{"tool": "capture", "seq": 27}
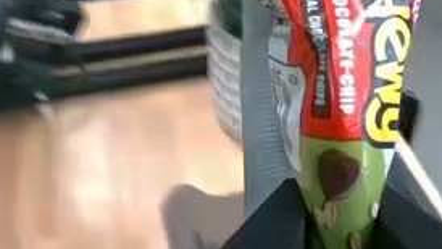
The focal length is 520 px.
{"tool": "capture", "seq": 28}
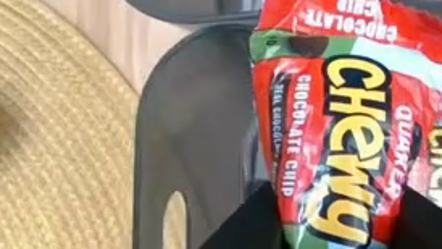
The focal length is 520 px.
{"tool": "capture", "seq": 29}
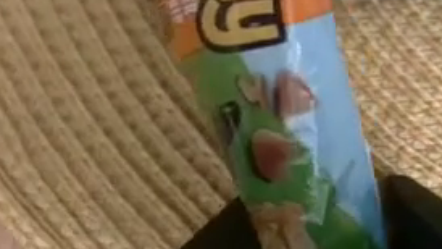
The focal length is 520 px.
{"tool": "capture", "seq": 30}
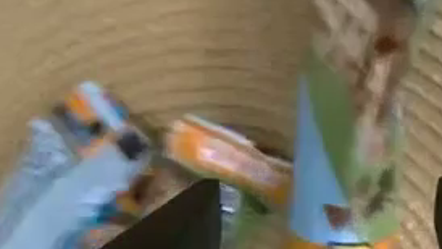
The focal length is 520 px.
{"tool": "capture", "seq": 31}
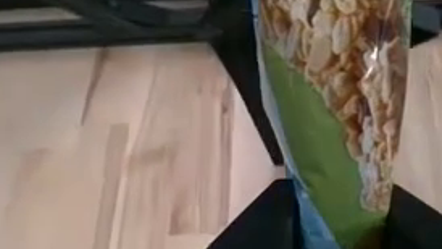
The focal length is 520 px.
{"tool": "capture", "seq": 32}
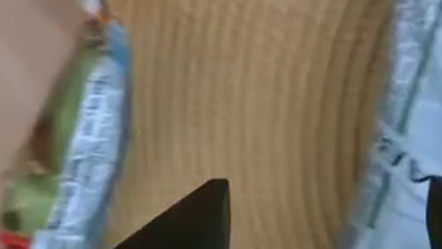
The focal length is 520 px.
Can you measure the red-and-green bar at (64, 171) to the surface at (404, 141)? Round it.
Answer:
Approximately 10 centimeters.
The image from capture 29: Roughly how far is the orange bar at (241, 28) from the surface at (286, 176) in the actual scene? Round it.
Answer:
Approximately 2 centimeters.
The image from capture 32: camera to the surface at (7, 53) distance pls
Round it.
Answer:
Approximately 20 centimeters.
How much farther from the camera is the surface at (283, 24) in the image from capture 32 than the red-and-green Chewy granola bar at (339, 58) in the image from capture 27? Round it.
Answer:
7 centimeters.
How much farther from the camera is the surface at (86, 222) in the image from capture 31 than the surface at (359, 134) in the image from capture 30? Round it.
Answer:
28 centimeters.
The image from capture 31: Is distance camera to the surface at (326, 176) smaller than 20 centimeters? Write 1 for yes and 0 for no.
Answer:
1
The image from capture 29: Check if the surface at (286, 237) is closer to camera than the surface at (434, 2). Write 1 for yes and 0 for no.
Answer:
1
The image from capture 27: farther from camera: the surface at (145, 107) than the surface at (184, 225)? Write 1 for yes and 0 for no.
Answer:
1
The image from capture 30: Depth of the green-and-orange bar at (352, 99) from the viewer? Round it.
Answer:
Approximately 13 centimeters.
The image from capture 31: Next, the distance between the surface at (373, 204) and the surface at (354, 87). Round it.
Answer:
Approximately 2 centimeters.
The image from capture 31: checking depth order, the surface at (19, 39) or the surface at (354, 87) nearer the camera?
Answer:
The surface at (354, 87).
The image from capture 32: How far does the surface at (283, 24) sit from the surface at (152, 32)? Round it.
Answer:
Approximately 5 centimeters.
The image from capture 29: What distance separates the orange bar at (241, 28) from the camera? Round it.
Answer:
Approximately 7 centimeters.
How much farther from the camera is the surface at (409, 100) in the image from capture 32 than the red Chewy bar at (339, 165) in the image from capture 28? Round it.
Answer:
3 centimeters.
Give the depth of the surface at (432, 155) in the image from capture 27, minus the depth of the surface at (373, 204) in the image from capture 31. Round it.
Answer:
160 centimeters.
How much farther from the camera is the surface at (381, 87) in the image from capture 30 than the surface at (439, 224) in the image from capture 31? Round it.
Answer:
5 centimeters.
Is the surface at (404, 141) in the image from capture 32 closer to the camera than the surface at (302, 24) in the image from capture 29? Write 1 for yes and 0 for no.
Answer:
0
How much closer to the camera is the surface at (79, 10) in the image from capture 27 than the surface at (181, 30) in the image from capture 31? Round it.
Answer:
7 centimeters.
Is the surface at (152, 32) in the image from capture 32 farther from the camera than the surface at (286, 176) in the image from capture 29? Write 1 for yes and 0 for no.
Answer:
1
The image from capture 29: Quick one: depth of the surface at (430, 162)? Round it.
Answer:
Approximately 10 centimeters.
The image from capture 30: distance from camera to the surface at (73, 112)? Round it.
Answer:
Approximately 15 centimeters.
